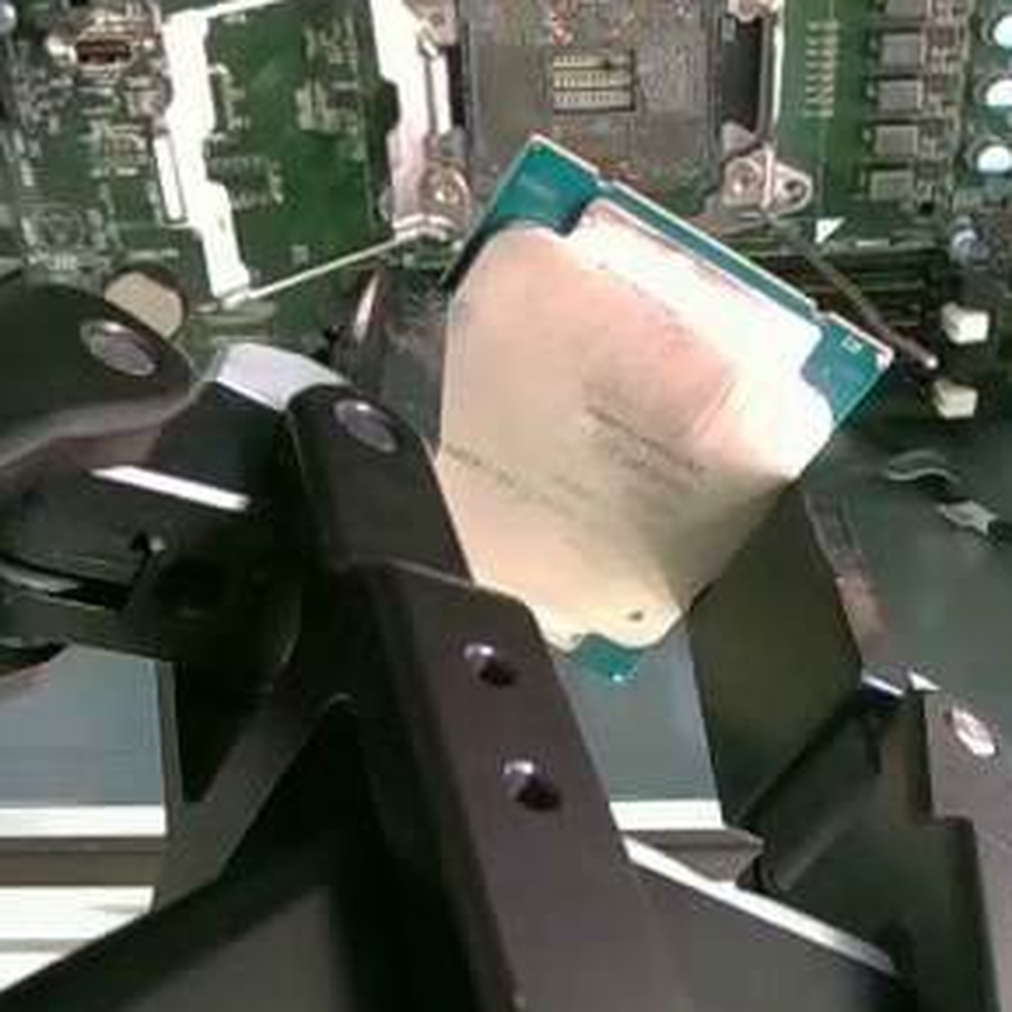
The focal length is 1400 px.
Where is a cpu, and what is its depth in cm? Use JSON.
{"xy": [621, 428], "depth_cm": 14.7}
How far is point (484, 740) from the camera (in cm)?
8.1
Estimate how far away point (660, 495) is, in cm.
15.1
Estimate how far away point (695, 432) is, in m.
0.146
